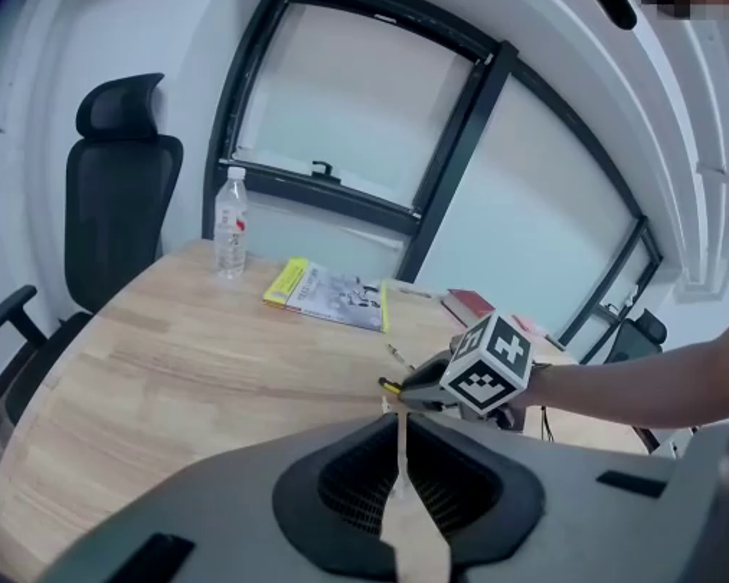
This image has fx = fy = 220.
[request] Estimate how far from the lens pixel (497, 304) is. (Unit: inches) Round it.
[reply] 48
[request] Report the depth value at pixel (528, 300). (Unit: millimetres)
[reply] 1232
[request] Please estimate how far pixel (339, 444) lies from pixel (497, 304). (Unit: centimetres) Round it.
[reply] 145
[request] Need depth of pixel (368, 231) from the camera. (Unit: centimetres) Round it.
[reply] 98
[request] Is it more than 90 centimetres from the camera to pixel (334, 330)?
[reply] nope
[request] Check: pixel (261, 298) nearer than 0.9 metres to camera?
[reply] yep
